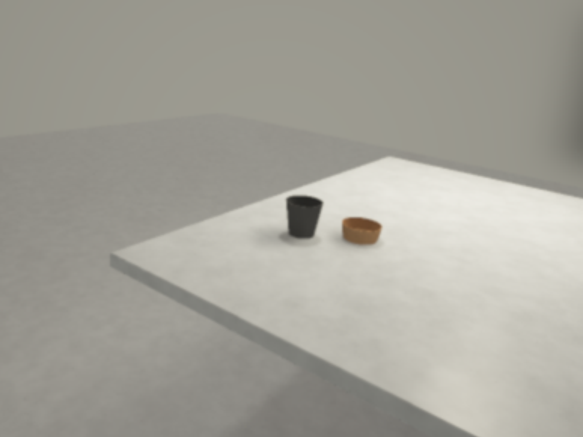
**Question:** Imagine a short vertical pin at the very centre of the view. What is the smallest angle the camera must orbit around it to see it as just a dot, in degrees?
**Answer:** about 70°

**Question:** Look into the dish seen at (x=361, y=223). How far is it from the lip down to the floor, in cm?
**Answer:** about 2.6cm

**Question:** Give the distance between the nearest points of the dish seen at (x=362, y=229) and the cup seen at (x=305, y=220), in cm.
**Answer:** about 5.1cm

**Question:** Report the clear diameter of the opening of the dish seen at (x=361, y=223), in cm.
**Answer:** about 8.4cm

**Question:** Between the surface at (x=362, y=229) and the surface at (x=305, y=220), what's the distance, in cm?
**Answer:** about 15.6cm

